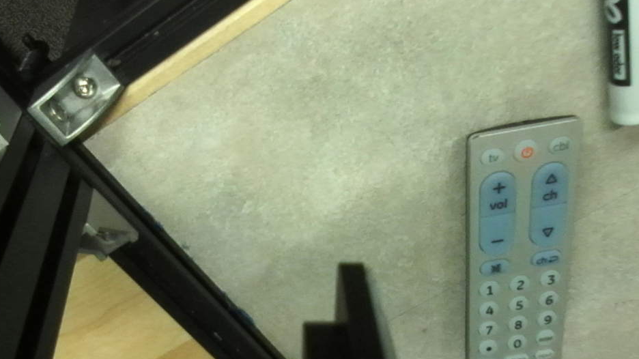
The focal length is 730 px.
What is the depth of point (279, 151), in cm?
31.7
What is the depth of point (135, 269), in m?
0.323
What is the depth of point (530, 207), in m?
0.321
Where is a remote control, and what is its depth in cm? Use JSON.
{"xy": [521, 155], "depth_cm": 30.8}
